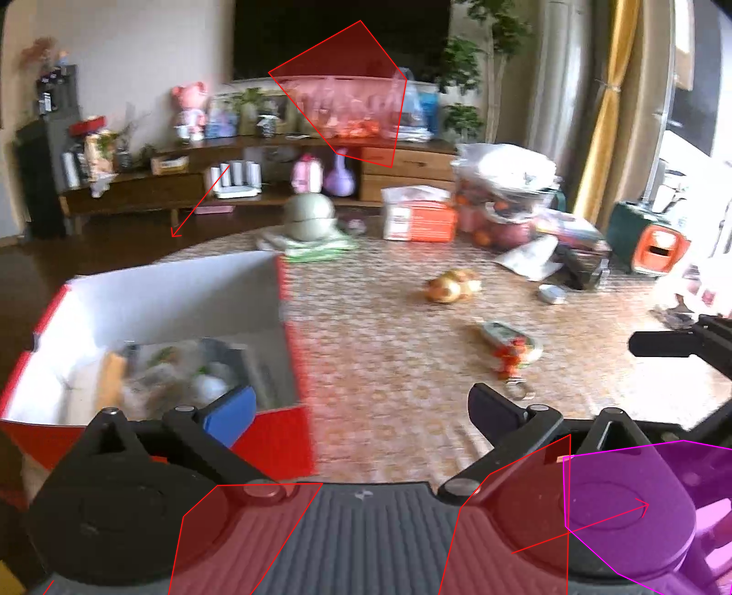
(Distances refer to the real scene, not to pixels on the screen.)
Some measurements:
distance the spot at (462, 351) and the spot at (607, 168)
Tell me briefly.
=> 165.9 cm
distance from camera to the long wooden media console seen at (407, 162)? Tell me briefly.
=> Looks like 159.7 cm.
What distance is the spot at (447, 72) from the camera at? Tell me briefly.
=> Depth: 140.2 cm.
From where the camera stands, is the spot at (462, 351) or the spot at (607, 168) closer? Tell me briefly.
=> It's the spot at (462, 351).
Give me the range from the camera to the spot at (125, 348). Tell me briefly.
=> About 33.5 cm.
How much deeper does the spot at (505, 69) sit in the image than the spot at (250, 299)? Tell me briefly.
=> The spot at (505, 69) is 103.1 cm farther back.
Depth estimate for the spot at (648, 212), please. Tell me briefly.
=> The depth is 57.0 cm.
